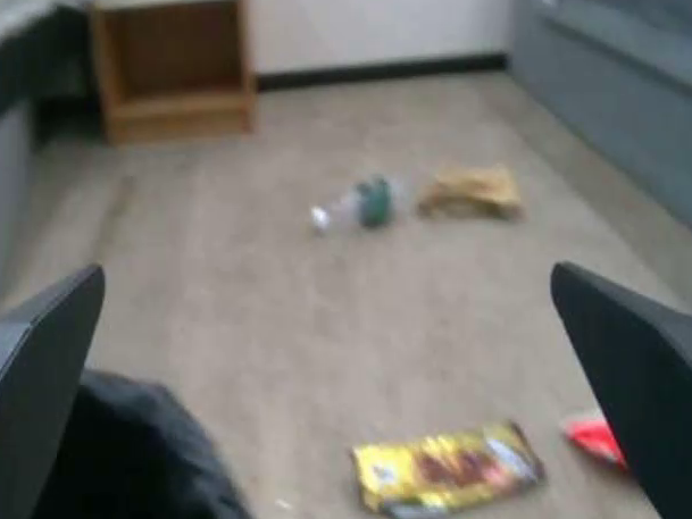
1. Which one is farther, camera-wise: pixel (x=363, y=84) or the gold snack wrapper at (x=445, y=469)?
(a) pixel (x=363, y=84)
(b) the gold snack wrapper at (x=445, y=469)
(a)
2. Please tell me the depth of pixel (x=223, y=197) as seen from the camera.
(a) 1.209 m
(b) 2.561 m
(a)
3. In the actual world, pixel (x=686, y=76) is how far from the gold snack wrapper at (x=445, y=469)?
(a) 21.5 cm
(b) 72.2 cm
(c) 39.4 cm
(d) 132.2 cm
(b)
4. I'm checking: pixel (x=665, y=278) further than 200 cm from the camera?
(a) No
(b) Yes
(a)
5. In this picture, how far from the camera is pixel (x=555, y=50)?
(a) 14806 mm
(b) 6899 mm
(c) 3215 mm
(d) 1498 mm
(d)
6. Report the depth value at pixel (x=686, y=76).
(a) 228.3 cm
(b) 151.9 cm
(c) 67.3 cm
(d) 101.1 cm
(d)
